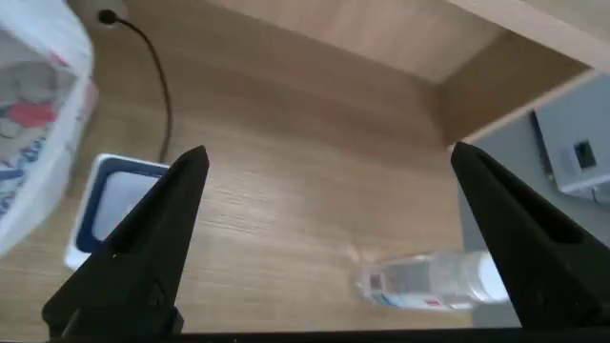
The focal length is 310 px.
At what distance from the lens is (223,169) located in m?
0.41

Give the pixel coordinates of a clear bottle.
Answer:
(434, 280)

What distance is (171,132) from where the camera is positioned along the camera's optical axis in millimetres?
400

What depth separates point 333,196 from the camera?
451 mm

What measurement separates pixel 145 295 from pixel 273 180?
0.36 metres

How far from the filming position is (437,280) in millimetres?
280

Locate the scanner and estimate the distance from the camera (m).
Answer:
(113,206), 0.289 m

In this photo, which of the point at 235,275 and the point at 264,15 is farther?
the point at 264,15

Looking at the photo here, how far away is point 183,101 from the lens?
420 mm

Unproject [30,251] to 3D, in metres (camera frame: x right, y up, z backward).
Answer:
(-0.274, -0.080, -0.312)

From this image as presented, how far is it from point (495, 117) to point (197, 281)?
467 mm

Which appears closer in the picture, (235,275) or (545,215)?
(545,215)

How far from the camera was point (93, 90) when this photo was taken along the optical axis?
12.70 inches

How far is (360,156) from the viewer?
0.49 m

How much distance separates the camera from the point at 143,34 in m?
0.43

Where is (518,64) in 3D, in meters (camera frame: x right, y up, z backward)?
(0.305, 0.152, -0.437)

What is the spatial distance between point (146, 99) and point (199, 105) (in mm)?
66

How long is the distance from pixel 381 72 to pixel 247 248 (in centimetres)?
40.1

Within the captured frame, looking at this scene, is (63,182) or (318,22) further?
(318,22)
